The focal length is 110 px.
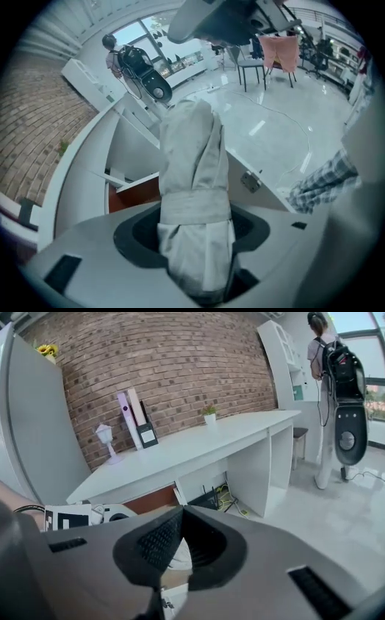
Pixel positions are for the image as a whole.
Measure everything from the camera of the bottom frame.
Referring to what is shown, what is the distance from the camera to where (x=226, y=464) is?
1020mm

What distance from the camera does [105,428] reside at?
380 millimetres

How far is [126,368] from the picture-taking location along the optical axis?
54.9 centimetres

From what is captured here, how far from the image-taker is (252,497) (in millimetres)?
845

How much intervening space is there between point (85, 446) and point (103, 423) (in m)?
0.232

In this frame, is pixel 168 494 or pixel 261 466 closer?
pixel 168 494

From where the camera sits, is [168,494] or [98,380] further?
[98,380]

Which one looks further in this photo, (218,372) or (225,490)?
(225,490)

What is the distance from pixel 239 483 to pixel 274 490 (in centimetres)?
40.1

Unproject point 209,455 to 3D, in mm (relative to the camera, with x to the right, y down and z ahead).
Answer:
(63, -40, 404)

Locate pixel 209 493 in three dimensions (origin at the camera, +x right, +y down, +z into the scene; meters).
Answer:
(0.175, 0.277, 1.126)

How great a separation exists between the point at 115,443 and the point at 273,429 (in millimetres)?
1029

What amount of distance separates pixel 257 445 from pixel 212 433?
1.056ft

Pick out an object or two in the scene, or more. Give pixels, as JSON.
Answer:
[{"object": "backpack", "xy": [328, 349]}]

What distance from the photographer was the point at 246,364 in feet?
3.039

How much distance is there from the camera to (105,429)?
1.253 feet

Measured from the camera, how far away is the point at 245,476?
832mm

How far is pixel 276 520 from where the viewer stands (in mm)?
741
